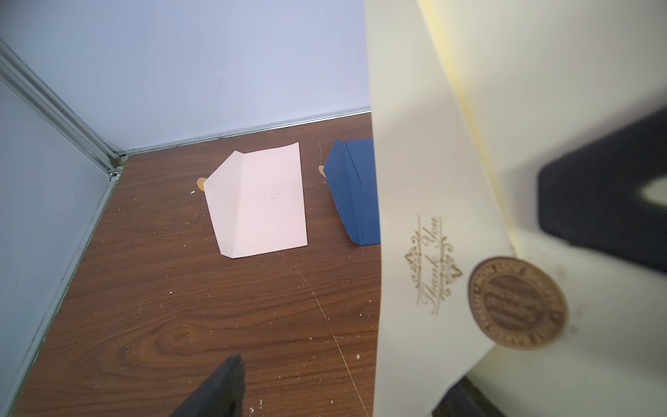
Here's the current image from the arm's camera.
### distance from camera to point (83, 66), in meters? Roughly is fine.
Close to 0.41 meters.

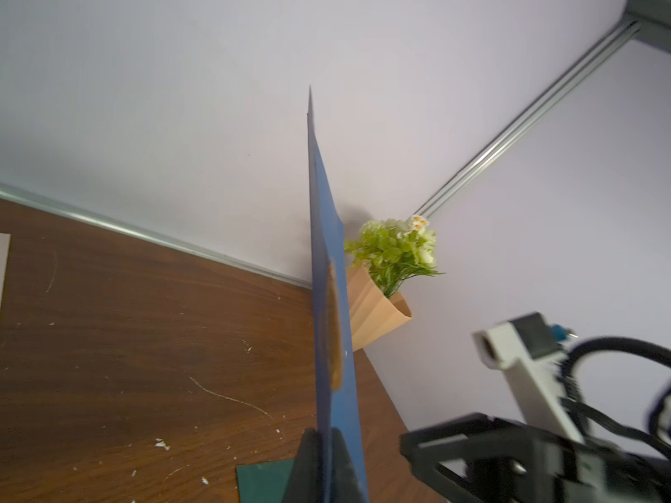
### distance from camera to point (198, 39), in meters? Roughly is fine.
Close to 0.35 meters.

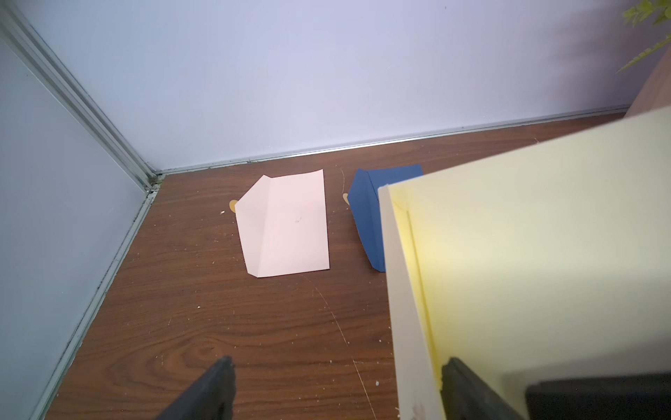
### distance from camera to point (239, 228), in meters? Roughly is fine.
Close to 0.42 meters.

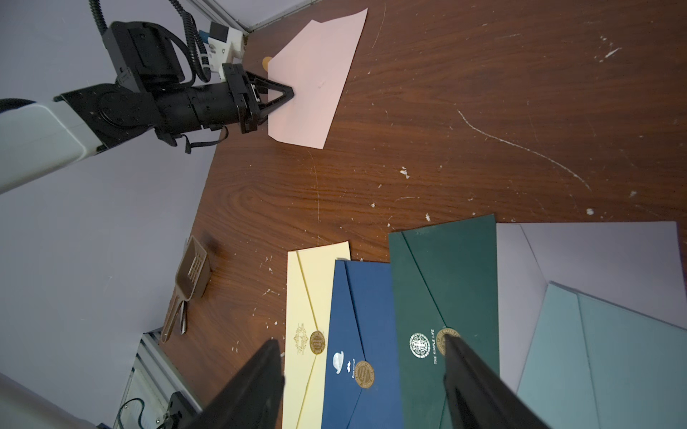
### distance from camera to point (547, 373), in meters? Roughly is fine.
Close to 0.19 meters.

